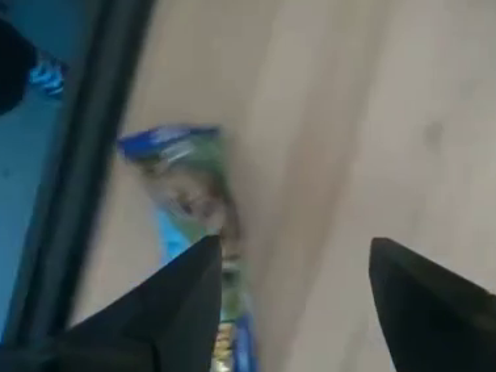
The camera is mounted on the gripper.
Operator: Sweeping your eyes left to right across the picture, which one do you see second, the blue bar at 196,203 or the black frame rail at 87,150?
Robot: the blue bar
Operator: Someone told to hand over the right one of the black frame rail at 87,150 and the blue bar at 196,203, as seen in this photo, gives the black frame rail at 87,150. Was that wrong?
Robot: yes
